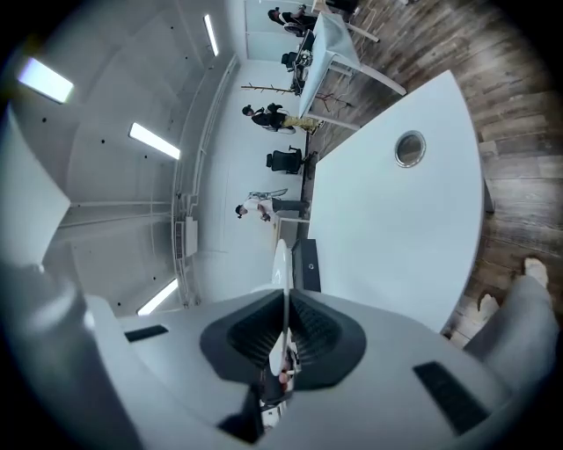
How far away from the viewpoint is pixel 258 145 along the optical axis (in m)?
3.19

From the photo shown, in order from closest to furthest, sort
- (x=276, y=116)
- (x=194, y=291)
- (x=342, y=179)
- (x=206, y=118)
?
1. (x=342, y=179)
2. (x=276, y=116)
3. (x=206, y=118)
4. (x=194, y=291)

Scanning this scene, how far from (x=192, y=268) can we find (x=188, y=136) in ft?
11.78

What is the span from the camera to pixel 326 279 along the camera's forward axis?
409mm

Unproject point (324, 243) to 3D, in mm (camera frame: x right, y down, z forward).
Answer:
(138, 69, 466)

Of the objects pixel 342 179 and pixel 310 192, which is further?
pixel 310 192

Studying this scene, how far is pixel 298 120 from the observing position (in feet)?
7.78

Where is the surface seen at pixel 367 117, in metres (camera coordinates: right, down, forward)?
(0.909, -1.204, 1.102)

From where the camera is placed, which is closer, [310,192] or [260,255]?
[310,192]

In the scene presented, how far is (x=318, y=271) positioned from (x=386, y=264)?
0.30 meters

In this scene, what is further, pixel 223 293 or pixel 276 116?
pixel 223 293

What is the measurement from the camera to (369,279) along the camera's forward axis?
0.23 m

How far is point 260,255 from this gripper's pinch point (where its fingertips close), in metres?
3.54

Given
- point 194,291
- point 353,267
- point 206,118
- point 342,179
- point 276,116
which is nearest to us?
point 353,267

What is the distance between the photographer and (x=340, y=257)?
348mm

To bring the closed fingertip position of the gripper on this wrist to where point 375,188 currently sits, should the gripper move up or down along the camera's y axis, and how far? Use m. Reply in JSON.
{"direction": "up", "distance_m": 0.128}

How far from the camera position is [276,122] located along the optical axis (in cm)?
235.4

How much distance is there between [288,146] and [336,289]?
12.270ft

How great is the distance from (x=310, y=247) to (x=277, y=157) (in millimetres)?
3040

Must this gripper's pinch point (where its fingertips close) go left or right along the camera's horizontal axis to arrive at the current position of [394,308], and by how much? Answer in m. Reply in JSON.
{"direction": "right", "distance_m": 0.182}

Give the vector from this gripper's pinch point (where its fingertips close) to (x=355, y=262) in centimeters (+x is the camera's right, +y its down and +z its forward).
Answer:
(17.0, 3.5, 17.6)

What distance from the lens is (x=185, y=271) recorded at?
9.290 feet

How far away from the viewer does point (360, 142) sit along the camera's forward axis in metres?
0.28

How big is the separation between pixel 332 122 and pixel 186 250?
11.805 ft

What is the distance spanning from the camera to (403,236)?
169mm

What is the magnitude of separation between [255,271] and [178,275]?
1.99 m

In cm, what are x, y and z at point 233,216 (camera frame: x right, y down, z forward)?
(-136.0, -21.1, 331.1)
